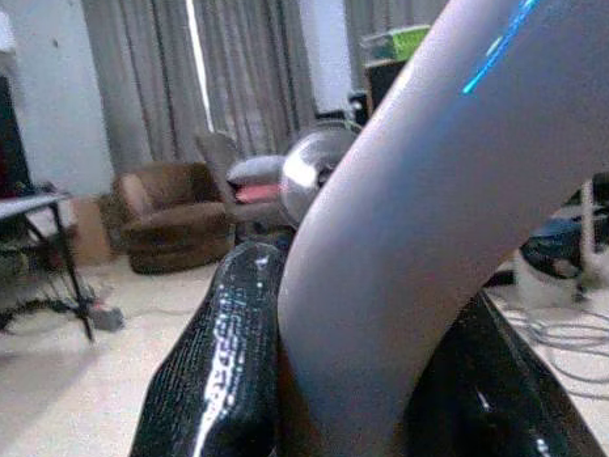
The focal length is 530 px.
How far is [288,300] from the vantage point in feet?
0.217

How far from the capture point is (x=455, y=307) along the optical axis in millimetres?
62

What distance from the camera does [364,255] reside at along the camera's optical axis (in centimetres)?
5.9

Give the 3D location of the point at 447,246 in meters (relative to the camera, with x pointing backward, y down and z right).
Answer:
(-0.059, 0.002, 0.016)

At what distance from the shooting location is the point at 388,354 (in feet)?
0.206

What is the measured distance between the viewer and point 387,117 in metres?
0.062

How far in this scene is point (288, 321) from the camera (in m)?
0.066

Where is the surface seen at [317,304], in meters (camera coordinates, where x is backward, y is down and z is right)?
(-0.063, 0.009, 0.001)

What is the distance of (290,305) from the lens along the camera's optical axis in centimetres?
6.6

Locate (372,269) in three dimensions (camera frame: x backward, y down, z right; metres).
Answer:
(-0.059, 0.004, 0.007)

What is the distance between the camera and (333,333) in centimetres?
6.3

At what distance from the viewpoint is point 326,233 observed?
62mm
